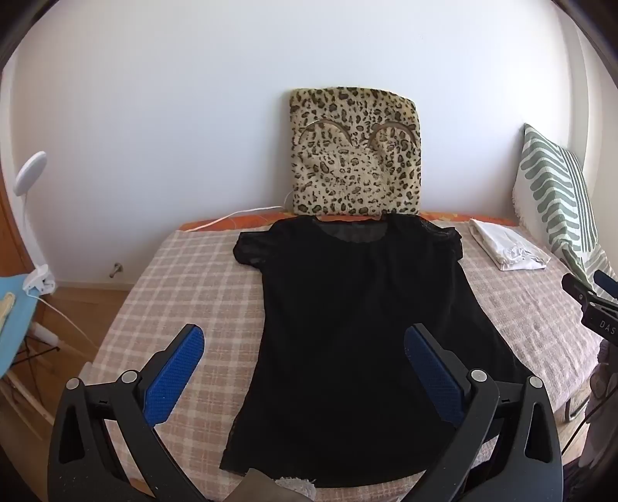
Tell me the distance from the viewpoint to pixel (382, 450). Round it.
approx. 17 centimeters
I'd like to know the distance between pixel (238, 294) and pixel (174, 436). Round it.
approx. 25 centimeters
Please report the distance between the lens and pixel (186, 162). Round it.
approx. 58 centimeters
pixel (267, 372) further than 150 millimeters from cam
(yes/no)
yes
